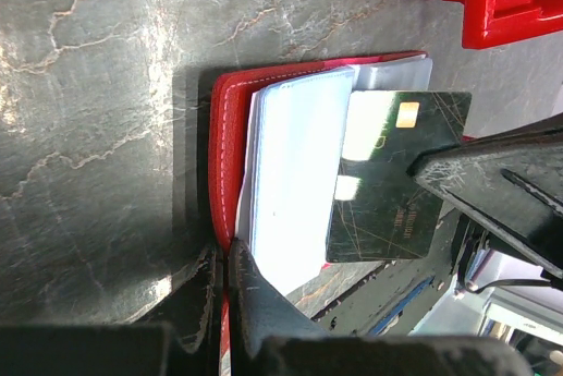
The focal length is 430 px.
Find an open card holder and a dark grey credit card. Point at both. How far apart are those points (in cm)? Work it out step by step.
Open card holder: pixel (223, 138), depth ≈ 12.5 cm
Dark grey credit card: pixel (394, 177), depth ≈ 19.0 cm
Offset in the image plane ≈ 7.6 cm
Depth offset = 19.0 - 12.5 = 6.5 cm
Distance = √(offset in the image plane² + depth offset²) = √(7.6² + 6.5²) = 10.0 cm
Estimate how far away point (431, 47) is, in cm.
23.2
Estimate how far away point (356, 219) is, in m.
0.195
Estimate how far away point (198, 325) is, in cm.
7.7
